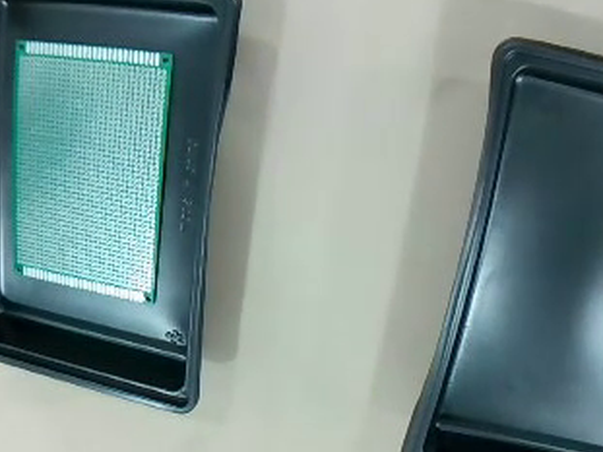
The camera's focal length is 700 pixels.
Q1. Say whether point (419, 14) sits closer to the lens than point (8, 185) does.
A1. Yep.

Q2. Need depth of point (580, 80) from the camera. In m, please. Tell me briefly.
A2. Somewhere near 0.249 meters.

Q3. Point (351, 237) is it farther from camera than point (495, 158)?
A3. Yep.

